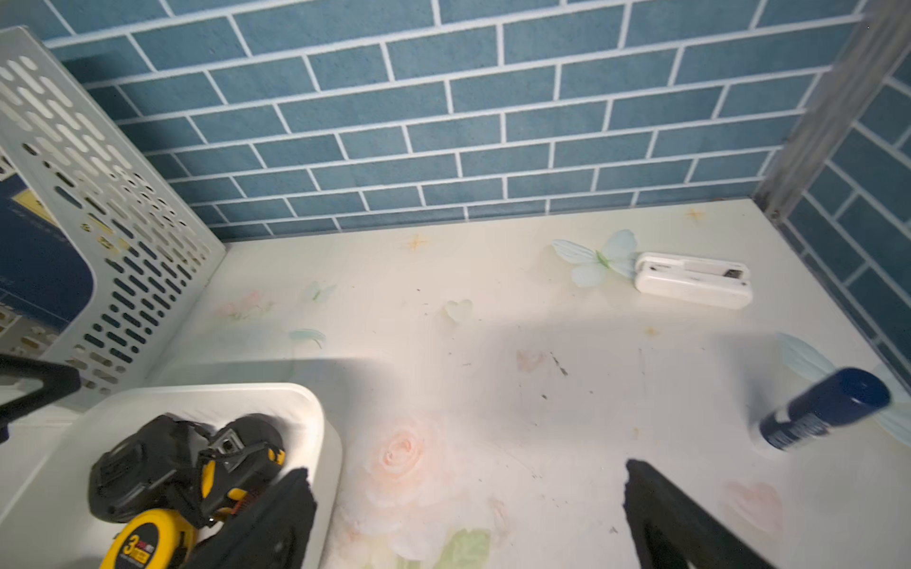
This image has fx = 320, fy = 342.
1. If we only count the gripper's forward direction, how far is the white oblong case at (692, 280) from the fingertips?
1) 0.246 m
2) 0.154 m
1
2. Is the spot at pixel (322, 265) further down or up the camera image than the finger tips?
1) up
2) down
1
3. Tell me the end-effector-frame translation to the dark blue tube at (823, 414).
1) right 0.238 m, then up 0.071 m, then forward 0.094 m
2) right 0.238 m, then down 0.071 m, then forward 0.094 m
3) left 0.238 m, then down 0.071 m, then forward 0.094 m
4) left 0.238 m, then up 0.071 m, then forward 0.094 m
2
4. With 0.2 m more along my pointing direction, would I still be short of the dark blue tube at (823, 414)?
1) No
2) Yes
1
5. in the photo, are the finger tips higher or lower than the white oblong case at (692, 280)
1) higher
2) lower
2
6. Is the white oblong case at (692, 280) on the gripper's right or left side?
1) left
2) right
2
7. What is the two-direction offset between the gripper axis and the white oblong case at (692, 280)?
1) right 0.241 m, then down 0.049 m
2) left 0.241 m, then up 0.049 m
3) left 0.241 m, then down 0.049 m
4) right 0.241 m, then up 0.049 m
1
